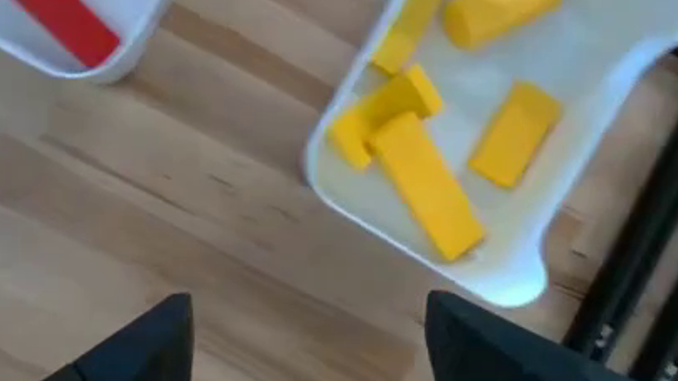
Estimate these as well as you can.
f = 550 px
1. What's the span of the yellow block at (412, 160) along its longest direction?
3.7 inches
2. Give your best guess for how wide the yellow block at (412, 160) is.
1.3 inches
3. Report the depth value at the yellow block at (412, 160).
12.7 inches
